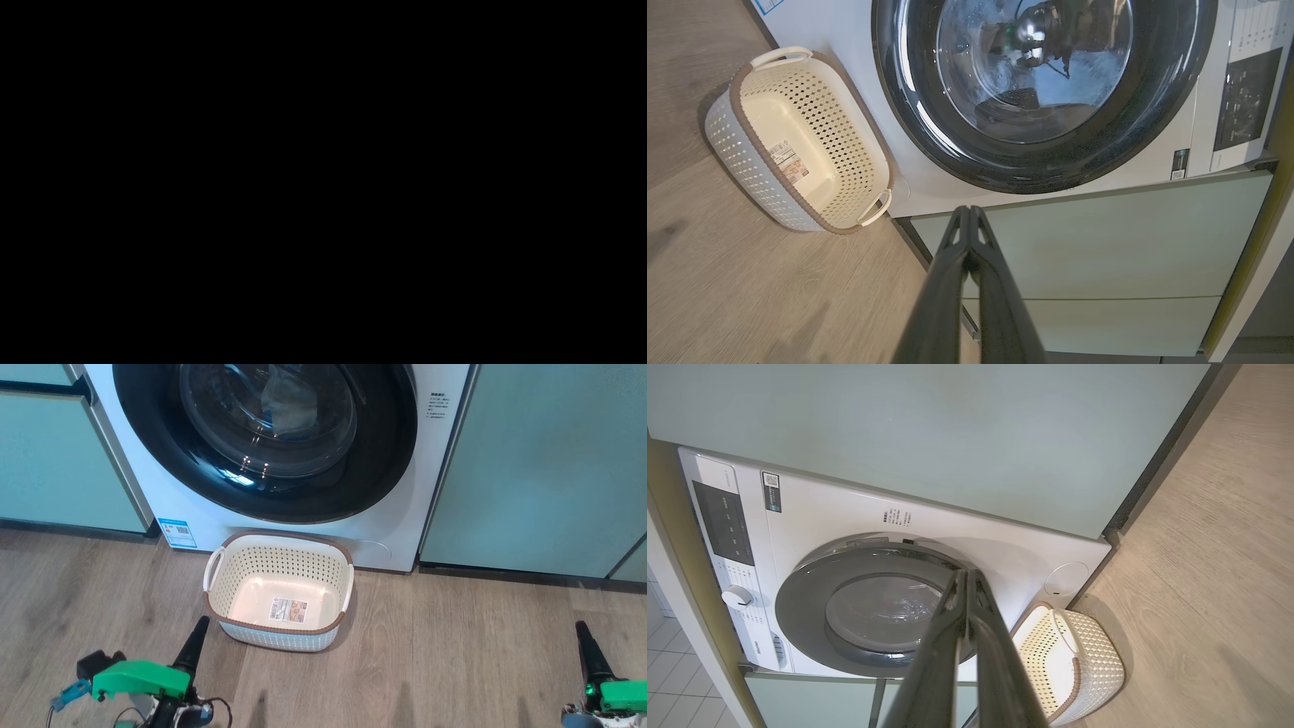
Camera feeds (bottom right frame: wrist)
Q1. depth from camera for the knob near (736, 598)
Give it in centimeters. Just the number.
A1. 48.5

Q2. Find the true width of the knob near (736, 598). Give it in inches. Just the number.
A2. 1.9

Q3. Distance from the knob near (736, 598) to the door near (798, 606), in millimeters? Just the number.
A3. 116

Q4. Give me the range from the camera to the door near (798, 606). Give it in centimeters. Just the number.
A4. 51.3

